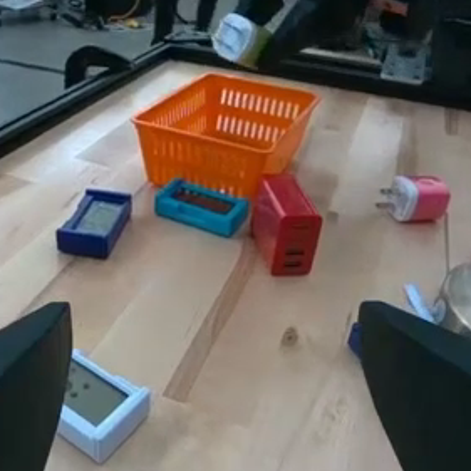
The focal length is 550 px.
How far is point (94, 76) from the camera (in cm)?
64.4
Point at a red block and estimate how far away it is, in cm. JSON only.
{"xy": [285, 223], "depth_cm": 32.9}
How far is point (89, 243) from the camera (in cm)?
35.2
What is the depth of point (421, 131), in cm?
57.9
